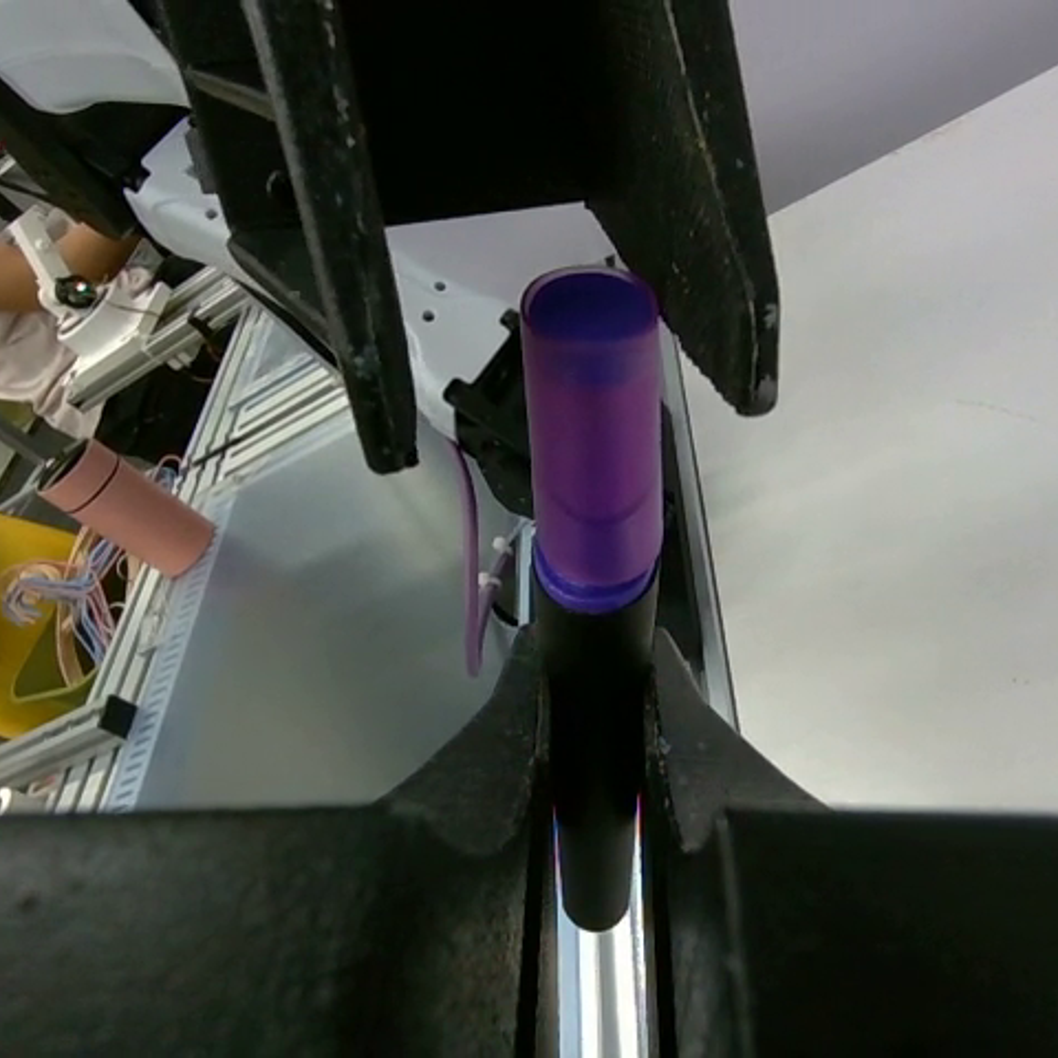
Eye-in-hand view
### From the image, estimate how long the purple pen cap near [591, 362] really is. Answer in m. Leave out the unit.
0.040

